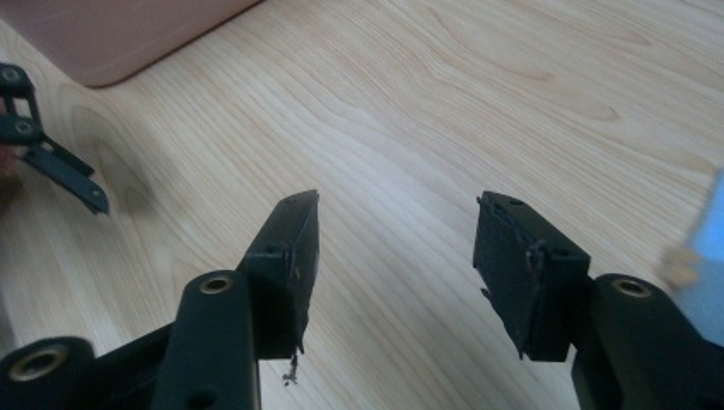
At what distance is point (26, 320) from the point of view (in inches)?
6.98

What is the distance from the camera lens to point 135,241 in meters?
0.192

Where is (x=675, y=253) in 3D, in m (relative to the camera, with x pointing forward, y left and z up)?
(0.160, -0.137, -0.021)

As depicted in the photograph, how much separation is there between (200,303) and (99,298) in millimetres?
153

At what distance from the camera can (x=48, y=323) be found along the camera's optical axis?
0.175 meters

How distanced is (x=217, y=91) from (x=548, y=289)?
0.229 metres

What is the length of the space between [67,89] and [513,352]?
12.44 inches

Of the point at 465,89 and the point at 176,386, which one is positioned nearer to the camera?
the point at 176,386

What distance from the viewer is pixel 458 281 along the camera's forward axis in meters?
0.165

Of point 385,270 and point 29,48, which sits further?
point 29,48

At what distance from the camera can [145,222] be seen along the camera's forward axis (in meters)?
0.196

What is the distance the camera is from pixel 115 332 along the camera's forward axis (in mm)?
170

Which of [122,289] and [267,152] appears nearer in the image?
[122,289]

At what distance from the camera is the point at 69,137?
232 mm

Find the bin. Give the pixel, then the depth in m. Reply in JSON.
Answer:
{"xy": [128, 35], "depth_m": 0.233}

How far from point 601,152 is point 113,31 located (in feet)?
0.947

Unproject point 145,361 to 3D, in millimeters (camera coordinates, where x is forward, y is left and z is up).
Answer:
(62, 37, -27)

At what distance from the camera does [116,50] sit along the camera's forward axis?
0.769ft
